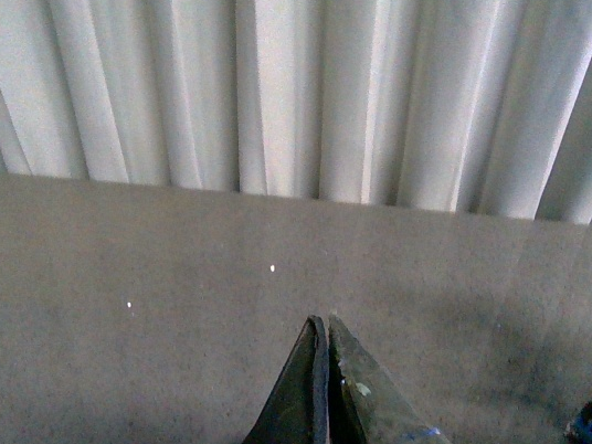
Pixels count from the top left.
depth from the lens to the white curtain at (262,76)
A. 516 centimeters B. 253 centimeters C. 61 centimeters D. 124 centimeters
C
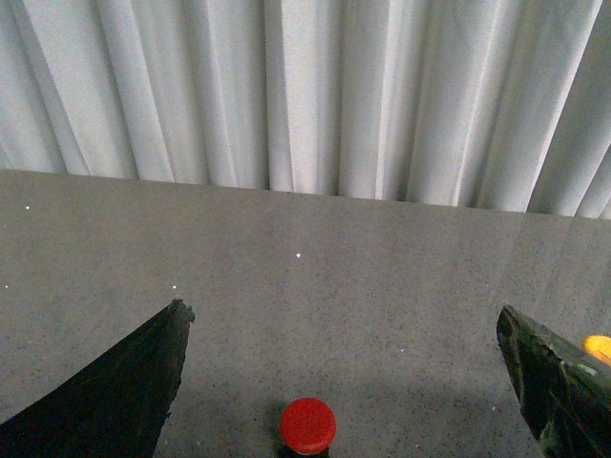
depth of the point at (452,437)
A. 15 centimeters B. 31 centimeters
B
